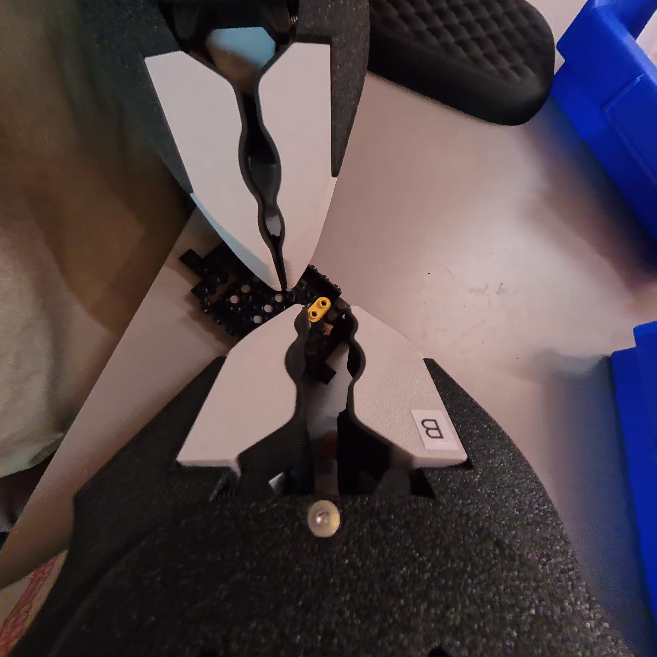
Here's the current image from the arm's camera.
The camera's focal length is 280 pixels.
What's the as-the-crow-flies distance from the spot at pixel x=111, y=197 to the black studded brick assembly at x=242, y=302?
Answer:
Somewhere around 108 mm.
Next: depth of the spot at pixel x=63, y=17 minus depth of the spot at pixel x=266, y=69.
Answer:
The spot at pixel x=63, y=17 is farther by 34 mm.
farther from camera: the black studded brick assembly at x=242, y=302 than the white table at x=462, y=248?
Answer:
no
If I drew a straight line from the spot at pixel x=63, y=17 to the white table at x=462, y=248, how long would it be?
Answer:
Around 237 mm, point to point.
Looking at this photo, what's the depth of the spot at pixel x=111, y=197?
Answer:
It's 163 mm away.
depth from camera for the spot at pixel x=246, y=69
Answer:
It's about 112 mm away.
